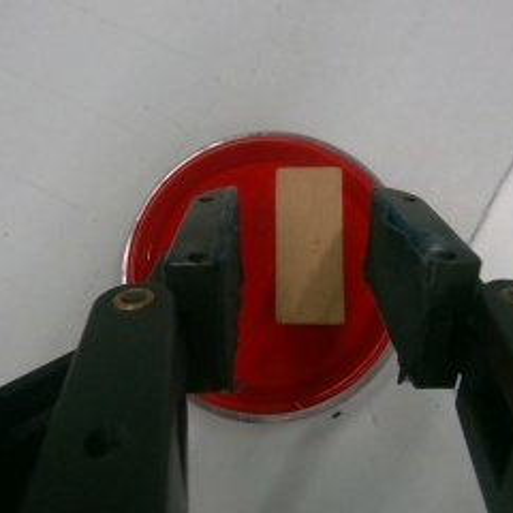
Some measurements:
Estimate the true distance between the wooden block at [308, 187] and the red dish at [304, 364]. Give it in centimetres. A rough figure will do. 5 centimetres
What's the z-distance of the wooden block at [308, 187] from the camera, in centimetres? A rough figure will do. 10 centimetres
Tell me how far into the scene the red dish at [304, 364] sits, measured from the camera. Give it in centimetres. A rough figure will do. 12 centimetres
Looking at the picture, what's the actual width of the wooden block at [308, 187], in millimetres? 14 millimetres
